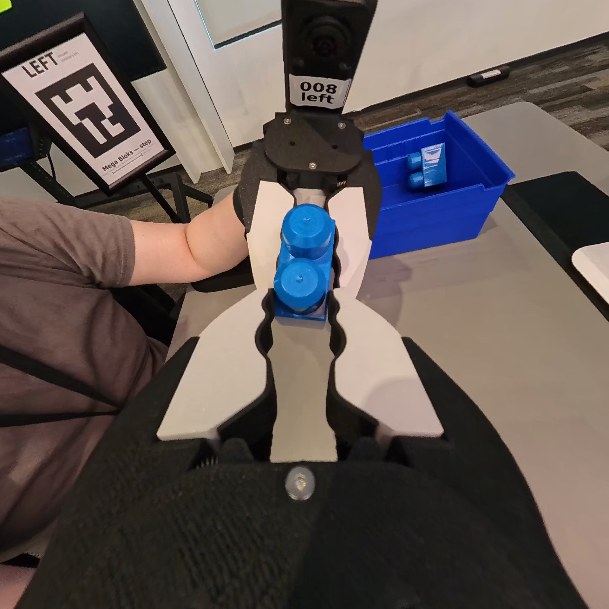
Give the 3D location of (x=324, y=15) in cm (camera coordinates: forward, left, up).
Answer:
(11.9, -0.9, 13.4)

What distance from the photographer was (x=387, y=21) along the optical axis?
1.972 m

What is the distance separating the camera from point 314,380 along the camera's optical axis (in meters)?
0.330

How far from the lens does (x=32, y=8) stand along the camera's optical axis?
880 millimetres

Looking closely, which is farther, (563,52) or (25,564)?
(563,52)

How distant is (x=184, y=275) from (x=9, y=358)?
224mm

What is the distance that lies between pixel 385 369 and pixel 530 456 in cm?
26.9

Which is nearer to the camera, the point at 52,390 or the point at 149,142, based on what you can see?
the point at 52,390

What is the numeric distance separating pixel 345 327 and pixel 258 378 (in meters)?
0.039

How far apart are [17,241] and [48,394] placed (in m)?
0.188

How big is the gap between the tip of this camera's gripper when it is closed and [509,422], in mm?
263

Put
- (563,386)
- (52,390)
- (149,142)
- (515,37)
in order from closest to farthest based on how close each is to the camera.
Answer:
1. (563,386)
2. (52,390)
3. (149,142)
4. (515,37)

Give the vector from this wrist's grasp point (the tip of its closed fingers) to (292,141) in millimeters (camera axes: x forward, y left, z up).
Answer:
(39, 7, 111)

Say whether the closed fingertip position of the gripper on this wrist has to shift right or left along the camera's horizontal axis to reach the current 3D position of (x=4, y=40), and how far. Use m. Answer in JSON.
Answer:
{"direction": "left", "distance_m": 1.092}

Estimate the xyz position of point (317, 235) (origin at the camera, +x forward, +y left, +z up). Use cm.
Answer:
(11.7, -0.6, 3.2)

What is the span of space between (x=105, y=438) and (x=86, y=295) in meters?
0.399

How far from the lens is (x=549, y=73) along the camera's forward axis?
2.029 m

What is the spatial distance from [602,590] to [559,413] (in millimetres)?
124

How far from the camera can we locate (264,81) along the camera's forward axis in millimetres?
2210

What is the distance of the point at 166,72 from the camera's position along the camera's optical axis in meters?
1.971

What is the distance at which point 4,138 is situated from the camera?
1.204 m

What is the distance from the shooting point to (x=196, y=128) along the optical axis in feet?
7.476

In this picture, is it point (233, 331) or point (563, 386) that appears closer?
point (233, 331)

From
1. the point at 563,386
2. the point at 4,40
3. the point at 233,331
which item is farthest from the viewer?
the point at 4,40

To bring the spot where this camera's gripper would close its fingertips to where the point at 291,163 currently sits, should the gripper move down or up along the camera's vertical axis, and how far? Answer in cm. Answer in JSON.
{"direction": "up", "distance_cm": 9.3}

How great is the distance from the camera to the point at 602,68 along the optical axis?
1.878 meters

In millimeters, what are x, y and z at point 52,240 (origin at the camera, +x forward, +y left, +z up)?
(326, 322, 82)
